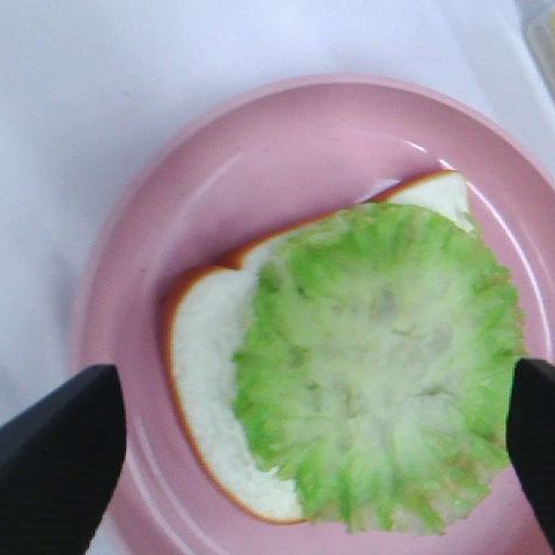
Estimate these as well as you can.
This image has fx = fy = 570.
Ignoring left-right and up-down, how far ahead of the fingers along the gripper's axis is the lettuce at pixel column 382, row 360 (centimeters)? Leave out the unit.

7.5

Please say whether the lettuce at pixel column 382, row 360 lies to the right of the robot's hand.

yes

